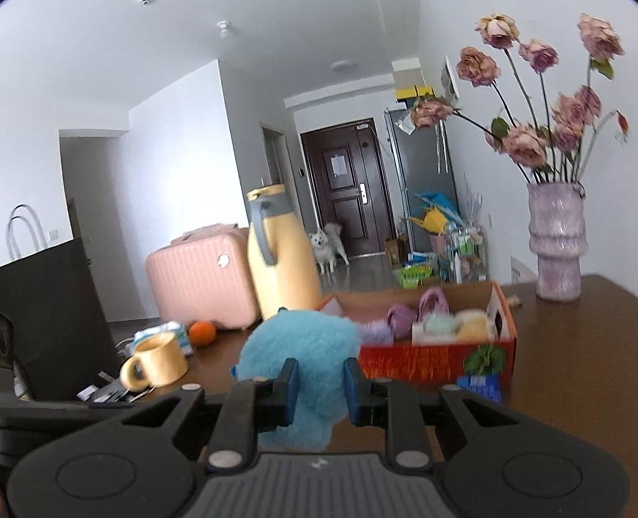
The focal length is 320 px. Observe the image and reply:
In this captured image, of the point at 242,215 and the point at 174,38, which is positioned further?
the point at 242,215

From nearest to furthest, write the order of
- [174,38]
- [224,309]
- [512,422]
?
1. [512,422]
2. [224,309]
3. [174,38]

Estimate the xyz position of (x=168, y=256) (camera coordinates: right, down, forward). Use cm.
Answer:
(-36.9, -1.2, 72.1)

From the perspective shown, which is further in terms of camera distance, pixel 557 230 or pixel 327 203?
pixel 327 203

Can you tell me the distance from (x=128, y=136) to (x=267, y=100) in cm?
184.5

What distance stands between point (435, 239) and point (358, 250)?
2304mm

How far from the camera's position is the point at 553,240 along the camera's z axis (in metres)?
0.492

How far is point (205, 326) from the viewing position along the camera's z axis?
684mm

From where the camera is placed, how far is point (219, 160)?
9.459 feet

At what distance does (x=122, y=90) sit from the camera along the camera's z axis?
8.360 ft

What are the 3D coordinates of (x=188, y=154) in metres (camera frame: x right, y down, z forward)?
(-1.319, -1.088, 2.946)

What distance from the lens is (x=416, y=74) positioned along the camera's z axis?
125.31 inches

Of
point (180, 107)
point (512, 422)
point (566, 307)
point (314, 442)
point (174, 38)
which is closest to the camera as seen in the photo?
point (512, 422)

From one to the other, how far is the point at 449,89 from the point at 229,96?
81.71 inches

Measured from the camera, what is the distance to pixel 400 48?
2.887m

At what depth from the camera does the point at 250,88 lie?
3.336 meters

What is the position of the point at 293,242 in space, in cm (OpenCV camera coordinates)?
(-5.1, -3.3, 62.6)

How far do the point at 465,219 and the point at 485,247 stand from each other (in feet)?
2.275

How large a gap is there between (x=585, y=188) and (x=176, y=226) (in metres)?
3.388

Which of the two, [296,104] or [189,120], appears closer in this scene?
[189,120]

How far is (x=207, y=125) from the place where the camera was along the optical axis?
2829 millimetres

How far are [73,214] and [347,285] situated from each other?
13.047 feet

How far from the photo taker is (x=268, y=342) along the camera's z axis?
14.5cm
